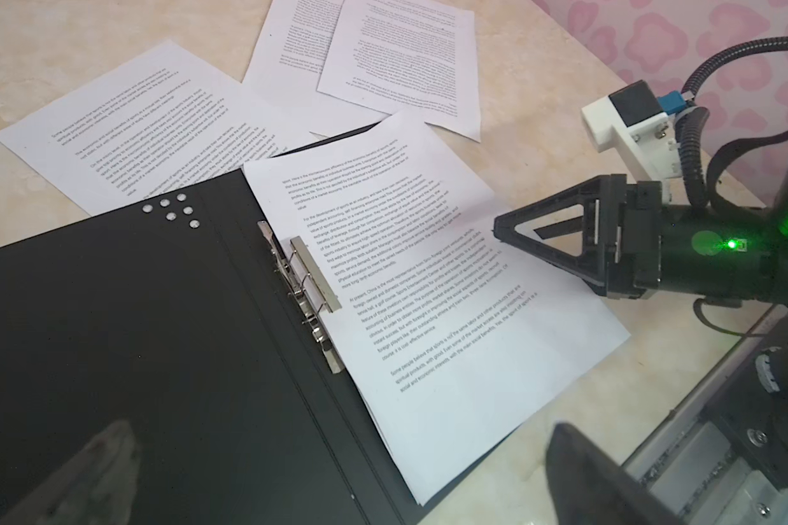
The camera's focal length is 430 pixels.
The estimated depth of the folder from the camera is 292 millimeters.
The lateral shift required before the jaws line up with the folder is 125 millimeters to the left.
